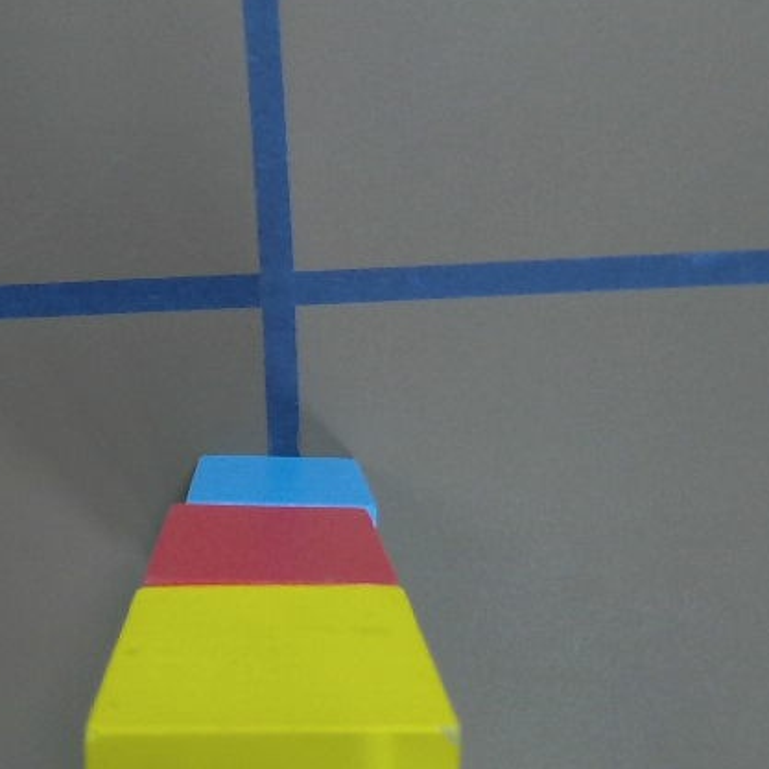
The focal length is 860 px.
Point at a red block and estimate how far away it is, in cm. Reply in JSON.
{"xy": [211, 543], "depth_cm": 18.2}
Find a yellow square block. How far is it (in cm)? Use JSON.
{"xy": [259, 709], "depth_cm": 12.9}
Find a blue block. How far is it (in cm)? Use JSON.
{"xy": [262, 480], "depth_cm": 23.3}
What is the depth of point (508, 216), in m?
0.250
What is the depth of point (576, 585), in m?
0.268
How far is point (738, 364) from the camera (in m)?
0.258
